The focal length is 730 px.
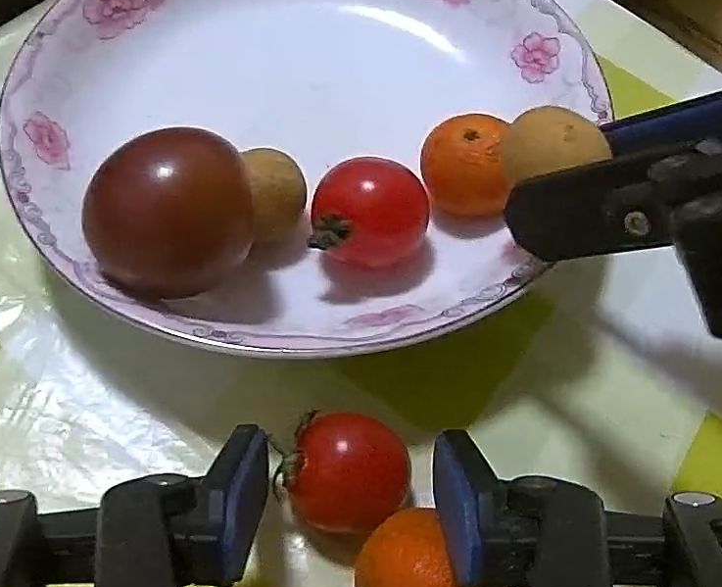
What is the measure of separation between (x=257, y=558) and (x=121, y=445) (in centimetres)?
4.5

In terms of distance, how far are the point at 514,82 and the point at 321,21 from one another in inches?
2.91

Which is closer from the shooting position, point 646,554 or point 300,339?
point 646,554

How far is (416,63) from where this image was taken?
0.801 feet

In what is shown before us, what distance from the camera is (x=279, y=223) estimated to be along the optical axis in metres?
0.190

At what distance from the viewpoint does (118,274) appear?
0.160 m

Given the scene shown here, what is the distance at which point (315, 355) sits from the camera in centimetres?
15.7

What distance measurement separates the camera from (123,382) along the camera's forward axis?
0.185 meters

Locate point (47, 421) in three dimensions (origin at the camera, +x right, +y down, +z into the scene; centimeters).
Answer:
(-8.2, 3.4, 17.7)

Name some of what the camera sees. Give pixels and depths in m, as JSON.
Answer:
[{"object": "small orange", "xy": [466, 168], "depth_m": 0.195}, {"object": "tan longan", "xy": [273, 193], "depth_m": 0.187}, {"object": "white floral plate", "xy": [308, 30], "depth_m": 0.249}, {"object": "dark tomato", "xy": [167, 210], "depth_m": 0.155}, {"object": "red cherry tomato", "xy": [351, 470], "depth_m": 0.151}]

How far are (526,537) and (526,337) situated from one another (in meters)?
0.100

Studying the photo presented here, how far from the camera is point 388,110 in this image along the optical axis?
23.4 centimetres

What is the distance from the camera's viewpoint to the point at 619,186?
12.9 cm

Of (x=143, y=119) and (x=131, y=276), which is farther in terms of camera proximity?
(x=143, y=119)

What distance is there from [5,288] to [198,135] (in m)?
0.082

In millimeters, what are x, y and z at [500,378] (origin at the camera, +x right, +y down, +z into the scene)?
(38, 23, 194)

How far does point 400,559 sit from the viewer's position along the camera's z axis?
13.5 centimetres

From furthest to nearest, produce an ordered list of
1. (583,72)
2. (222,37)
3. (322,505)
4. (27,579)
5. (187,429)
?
(222,37)
(583,72)
(187,429)
(322,505)
(27,579)
